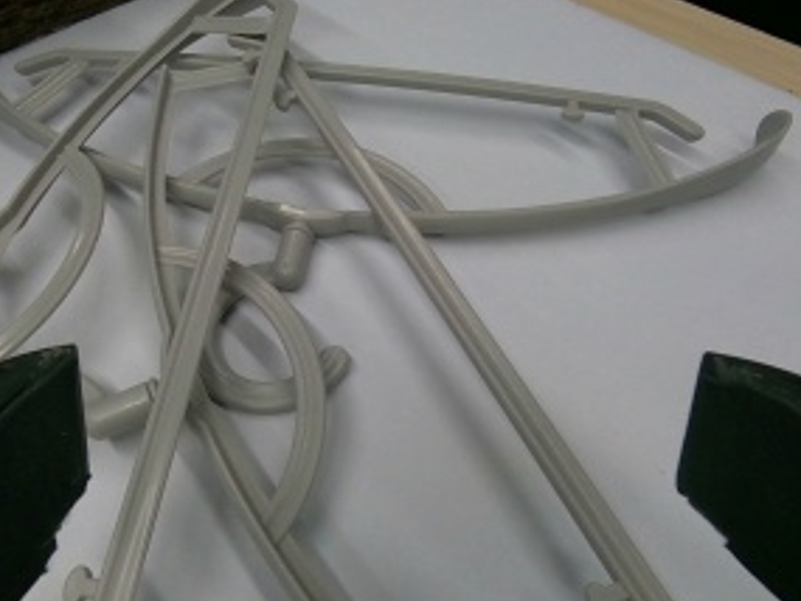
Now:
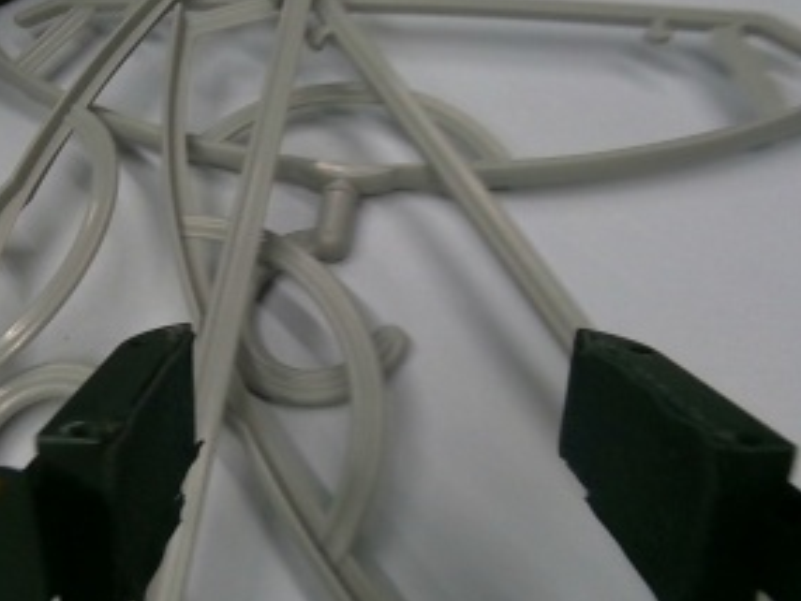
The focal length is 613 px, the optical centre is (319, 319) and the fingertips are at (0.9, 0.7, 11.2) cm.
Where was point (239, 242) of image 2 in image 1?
[207, 269]
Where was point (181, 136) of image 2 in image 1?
[161, 177]
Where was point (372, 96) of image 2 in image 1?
[329, 152]
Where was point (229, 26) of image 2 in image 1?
[207, 86]
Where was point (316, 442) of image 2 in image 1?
[265, 443]
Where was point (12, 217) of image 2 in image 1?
[5, 241]
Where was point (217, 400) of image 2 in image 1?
[181, 403]
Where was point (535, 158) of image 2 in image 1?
[466, 211]
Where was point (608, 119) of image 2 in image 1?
[530, 181]
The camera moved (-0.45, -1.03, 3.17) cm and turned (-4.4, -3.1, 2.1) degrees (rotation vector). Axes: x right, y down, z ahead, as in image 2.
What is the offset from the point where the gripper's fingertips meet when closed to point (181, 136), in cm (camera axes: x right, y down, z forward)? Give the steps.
In image 1: (161, 177)
Lens distortion: small
Without the rotation = (161, 177) rotated by (4.4, 3.1, -2.1) degrees = (187, 134)
Parallax in x = 187 − 181 = 6 px, too small to triangulate
Estimated depth ≈ 24.6 cm
Right of the camera = (x − centre x) × depth / focal length = (181 − 319) × 24.6 / 613 = -5.5 cm
Down from the camera = (y − centre y) × depth / focal length = (136 − 319) × 24.6 / 613 = -7.3 cm
From the fingertips = (right, down, depth) − fingertips = (-5.5, -7.3, 24.6) − (0.9, 0.7, 11.2) = (-6.4, -8.0, 13.4) cm
Between the fingers? no
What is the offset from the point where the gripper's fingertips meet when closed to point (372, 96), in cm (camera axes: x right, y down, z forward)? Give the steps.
In image 1: (329, 152)
Lens distortion: small
Without the rotation = (329, 152) rotated by (4.4, 3.1, -2.1) degrees = (356, 99)
Parallax in x = 356 − 372 = -16 px
Pixels from centre = 356 − 319 = 37 px
Depth = (focal length × move right − pixels from centre × move ahead) / parallax = (613 × (-0.45) − 37 × 3.17) / (-16) = (-275.85 − 117.29) / (-16) = -393.14 / (-16) = 24.6 cm
Right of the camera = (x − centre x) × depth / focal length = (372 − 319) × 24.6 / 613 = 2.1 cm
Down from the camera = (y − centre y) × depth / focal length = (96 − 319) × 24.6 / 613 = -8.9 cm
From the fingertips = (right, down, depth) − fingertips = (2.1, -8.9, 24.6) − (0.9, 0.7, 11.2) = (1.2, -9.6, 13.4) cm
Between the fingers? no
